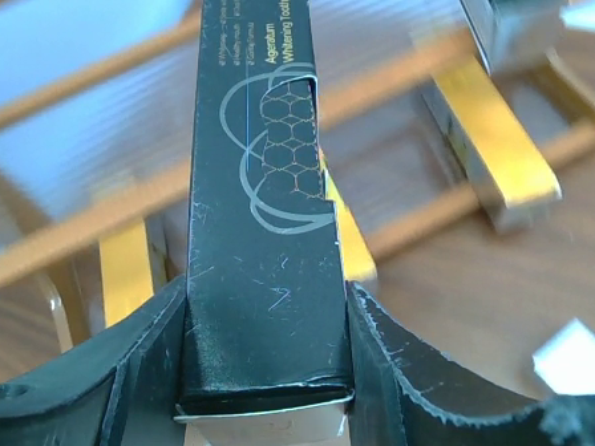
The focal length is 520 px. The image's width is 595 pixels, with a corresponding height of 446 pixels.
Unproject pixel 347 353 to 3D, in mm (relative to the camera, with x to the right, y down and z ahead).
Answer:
(11, 30, 118)

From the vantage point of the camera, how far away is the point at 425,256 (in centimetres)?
43.7

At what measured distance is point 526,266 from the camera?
0.42m

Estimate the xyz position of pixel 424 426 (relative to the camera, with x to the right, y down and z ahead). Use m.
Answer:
(0.014, 0.023, 0.058)

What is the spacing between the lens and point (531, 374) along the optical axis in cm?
38.2

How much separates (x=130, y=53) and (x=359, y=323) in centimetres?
33.5

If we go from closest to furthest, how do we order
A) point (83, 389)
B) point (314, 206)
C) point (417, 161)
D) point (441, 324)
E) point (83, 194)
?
point (83, 389) < point (314, 206) < point (83, 194) < point (441, 324) < point (417, 161)

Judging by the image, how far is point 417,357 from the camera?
0.09 meters

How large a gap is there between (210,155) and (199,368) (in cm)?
6.1

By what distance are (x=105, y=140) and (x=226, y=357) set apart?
276 mm

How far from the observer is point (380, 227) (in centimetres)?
43.6

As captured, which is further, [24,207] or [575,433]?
[24,207]

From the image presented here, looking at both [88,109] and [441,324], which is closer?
[88,109]

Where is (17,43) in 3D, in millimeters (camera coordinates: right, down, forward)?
(-237, -152, 431)

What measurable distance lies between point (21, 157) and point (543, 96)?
435 mm

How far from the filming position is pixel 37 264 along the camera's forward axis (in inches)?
12.30

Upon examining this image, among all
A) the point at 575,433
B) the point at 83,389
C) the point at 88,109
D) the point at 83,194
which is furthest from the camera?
the point at 88,109

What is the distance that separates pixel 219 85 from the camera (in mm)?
163

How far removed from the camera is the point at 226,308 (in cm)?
12.4

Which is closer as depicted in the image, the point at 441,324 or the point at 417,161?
the point at 441,324

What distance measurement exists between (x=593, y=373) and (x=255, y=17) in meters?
0.32

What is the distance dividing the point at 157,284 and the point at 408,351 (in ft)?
1.11

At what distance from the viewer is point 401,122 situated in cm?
48.2
